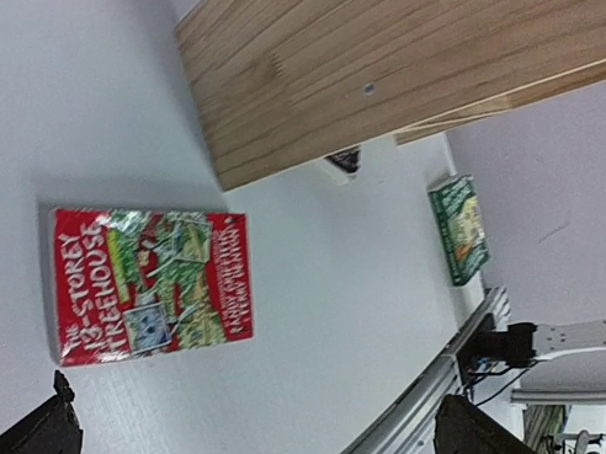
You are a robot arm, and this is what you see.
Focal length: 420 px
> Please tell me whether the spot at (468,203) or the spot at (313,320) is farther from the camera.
The spot at (468,203)
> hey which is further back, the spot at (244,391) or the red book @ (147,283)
The spot at (244,391)
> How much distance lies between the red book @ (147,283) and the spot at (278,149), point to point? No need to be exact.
~167 millimeters
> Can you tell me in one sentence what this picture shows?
A red copy of The 13-Storey Treehouse lies on a white surface beside a wooden structure, with a small green item near the far edge and dark gripper parts at the bottom of the view.
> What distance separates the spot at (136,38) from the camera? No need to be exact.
~387 millimeters
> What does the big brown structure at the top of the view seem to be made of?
Wood, or a wood-look board
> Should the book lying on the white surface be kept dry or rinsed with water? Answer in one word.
Dry
